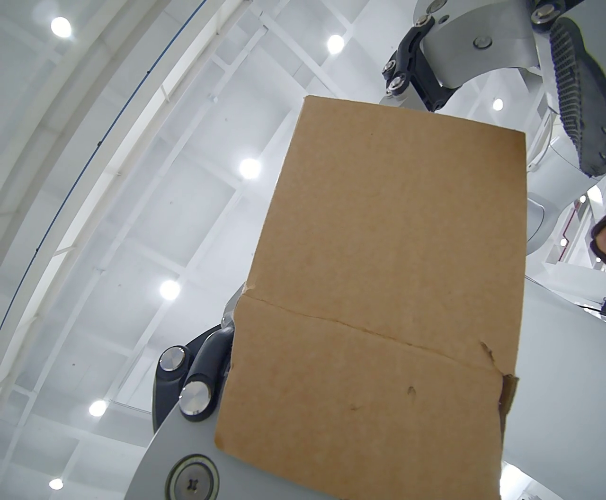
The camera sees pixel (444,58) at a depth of 10.7 centimetres.
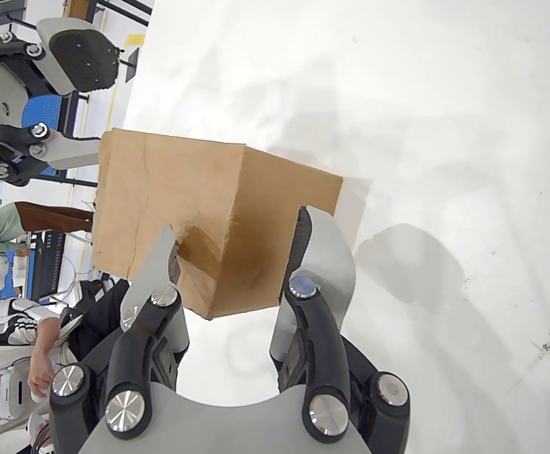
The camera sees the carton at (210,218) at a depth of 11.6 centimetres.
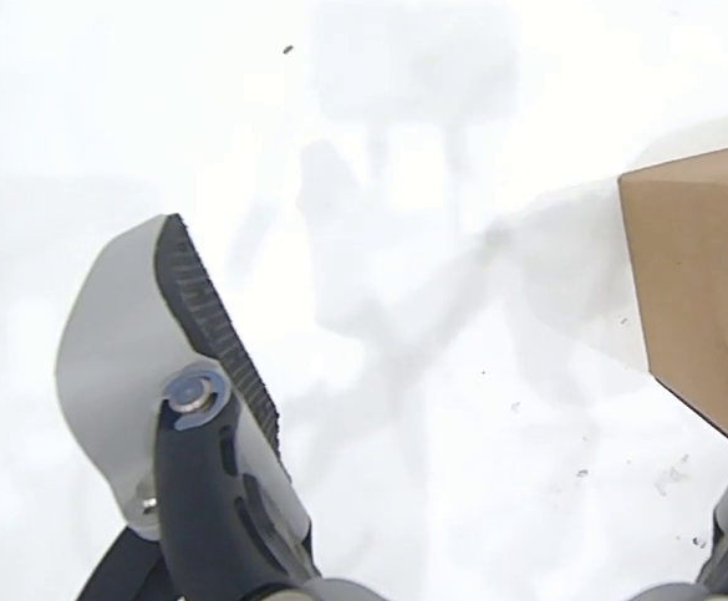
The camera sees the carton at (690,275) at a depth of 16.2 centimetres.
